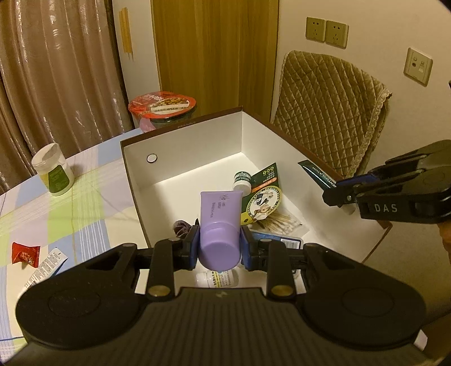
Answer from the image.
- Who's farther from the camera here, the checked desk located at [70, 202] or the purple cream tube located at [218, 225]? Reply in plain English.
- For the checked desk located at [70, 202] versus the purple cream tube located at [218, 225], the deeper object is the checked desk.
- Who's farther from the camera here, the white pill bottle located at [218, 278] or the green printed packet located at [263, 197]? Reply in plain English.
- For the white pill bottle located at [218, 278] versus the green printed packet located at [263, 197], the deeper object is the green printed packet.
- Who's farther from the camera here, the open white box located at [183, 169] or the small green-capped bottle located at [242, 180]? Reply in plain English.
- For the open white box located at [183, 169] versus the small green-capped bottle located at [242, 180], the deeper object is the open white box.
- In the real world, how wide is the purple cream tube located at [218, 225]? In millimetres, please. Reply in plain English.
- The breadth of the purple cream tube located at [218, 225] is about 25 millimetres.
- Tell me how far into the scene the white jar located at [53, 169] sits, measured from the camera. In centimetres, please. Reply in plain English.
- From where the picture was taken, the white jar located at [53, 169] is about 34.9 centimetres away.
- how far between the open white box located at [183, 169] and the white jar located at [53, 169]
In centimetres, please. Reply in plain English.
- Straight-line distance, the open white box located at [183, 169] to the white jar located at [53, 169]: 29.6 centimetres.
